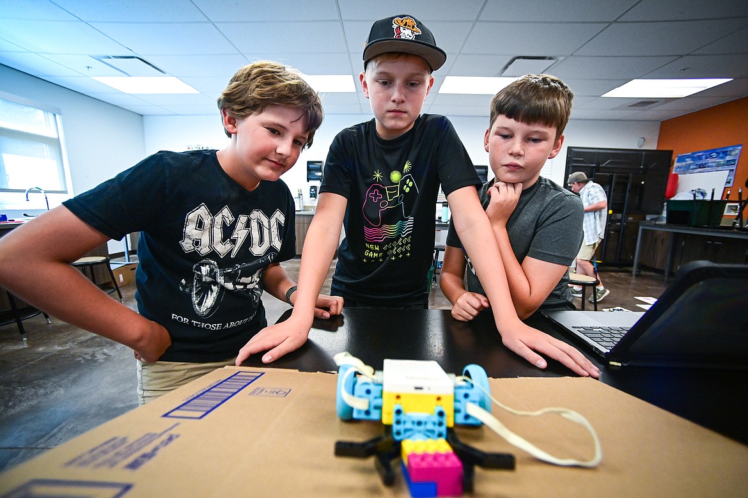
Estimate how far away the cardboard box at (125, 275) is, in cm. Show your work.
Opposite edges: (113, 272), (137, 265)
True size ≈ 30.8 cm
Apparent size = √((137 − 113)² + (272 − 265)²) = 25 px
Focal length ≈ 300 px
Depth = focal length × true size ÷ apparent size = 300 × 30.8 ÷ 25 = 369.6 cm
